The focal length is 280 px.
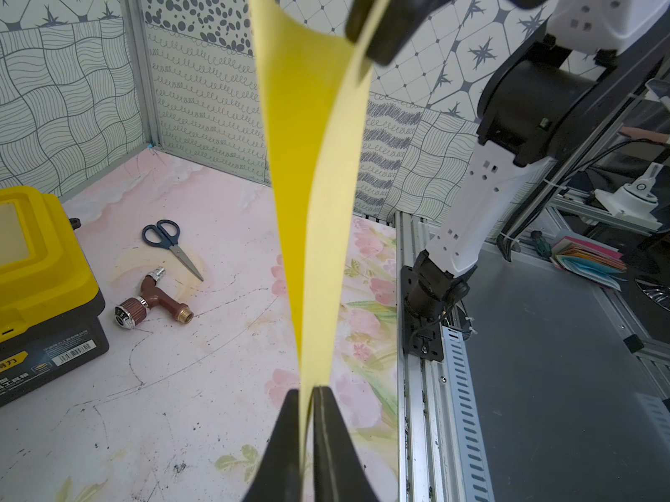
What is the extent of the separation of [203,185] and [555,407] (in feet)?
2.701

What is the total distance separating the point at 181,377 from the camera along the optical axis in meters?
0.386

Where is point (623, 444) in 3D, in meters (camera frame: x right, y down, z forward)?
(0.463, 0.293, 0.513)

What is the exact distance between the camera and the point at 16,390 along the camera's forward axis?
0.301 m

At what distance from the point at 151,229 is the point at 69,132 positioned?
265 millimetres

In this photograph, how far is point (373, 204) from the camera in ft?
2.723

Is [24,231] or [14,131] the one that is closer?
[24,231]

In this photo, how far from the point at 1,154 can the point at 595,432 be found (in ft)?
3.565

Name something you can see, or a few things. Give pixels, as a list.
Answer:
- square paper (312, 173)

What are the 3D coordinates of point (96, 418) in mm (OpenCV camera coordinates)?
(-297, 195, 327)

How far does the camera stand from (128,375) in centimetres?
36.7

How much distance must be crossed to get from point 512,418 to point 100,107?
998 mm

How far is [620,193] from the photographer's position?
3.761 feet

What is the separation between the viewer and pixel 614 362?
63.4cm

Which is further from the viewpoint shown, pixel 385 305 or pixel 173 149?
pixel 173 149

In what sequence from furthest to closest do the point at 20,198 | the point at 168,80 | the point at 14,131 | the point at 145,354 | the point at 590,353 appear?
the point at 168,80
the point at 590,353
the point at 14,131
the point at 145,354
the point at 20,198

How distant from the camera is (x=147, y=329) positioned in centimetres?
41.3

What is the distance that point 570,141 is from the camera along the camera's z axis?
286mm
